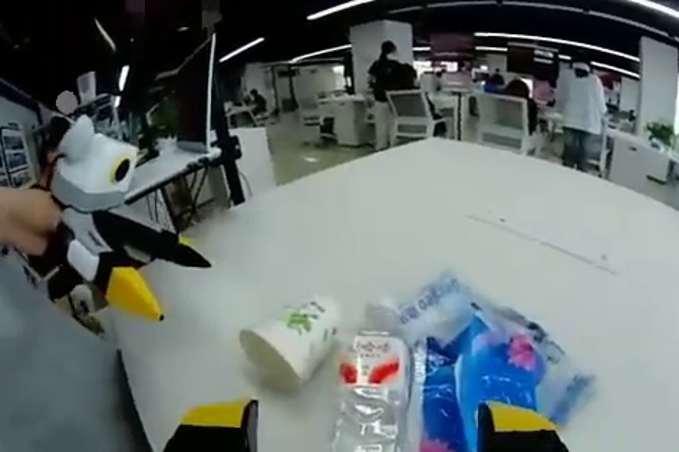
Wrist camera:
What depth would a depth sensor at the camera report for the cup at (287, 345)?
a. 0.230 metres b. 0.115 metres
Answer: a.
How wide must the gripper open to fit around the cup at (287, 345)?
a. 0.107 metres b. 0.030 metres c. 0.057 metres d. 0.016 metres
Answer: c.
